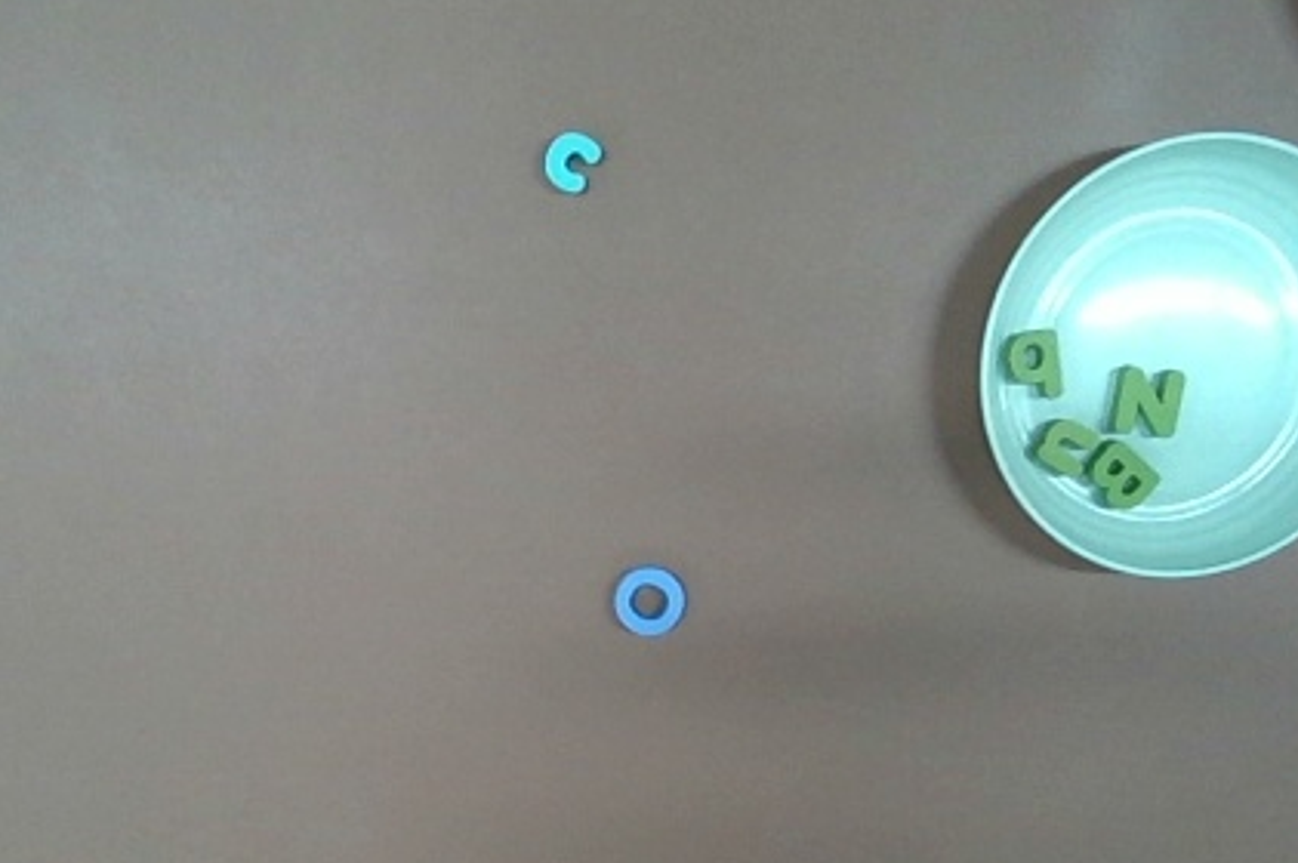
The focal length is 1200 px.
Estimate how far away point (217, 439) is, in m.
0.56
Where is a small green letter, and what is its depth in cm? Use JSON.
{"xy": [1037, 349], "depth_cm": 54.7}
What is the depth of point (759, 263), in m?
0.55
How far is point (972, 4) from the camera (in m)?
0.53
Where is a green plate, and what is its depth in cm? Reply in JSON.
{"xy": [1194, 365], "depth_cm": 55.6}
